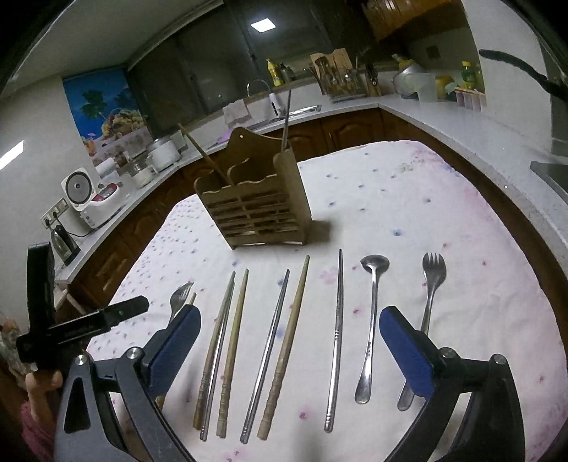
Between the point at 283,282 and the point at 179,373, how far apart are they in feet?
0.613

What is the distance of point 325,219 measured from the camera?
0.358 metres

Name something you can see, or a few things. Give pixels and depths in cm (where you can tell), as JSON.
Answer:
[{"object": "knife rack", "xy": [340, 76], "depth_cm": 116.9}, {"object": "spork", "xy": [427, 305], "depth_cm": 18.6}, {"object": "spoon", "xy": [371, 320], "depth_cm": 20.2}, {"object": "rice cooker", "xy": [89, 197]}, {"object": "wooden utensil holder", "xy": [254, 209], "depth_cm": 31.1}, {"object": "kitchen counter", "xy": [408, 107]}]

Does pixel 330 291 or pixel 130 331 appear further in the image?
pixel 130 331

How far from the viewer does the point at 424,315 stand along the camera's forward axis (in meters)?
0.181

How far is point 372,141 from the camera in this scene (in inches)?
44.32

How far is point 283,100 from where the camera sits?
4.867 feet

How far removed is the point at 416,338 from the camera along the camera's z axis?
75 mm

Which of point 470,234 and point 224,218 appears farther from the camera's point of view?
point 224,218

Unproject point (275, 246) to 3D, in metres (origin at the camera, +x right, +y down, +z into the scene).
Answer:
(-0.021, 0.004, 0.348)

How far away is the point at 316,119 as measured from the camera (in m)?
1.106

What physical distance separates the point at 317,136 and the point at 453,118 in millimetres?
825

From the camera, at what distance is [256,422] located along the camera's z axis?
0.154 metres

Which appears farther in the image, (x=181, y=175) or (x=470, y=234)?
(x=181, y=175)

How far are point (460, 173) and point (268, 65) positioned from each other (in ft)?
5.566

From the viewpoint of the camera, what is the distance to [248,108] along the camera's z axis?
1573 millimetres

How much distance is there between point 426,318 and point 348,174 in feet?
1.191

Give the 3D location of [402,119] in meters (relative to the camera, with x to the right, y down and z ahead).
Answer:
(0.452, -0.490, 0.677)
